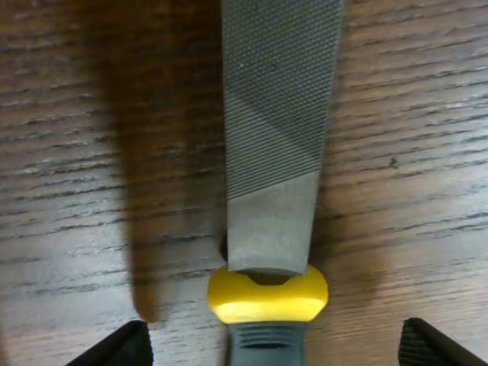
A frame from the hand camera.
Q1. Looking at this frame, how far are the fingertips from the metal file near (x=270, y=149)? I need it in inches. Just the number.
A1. 2.2

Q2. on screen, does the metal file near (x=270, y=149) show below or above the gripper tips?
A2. above

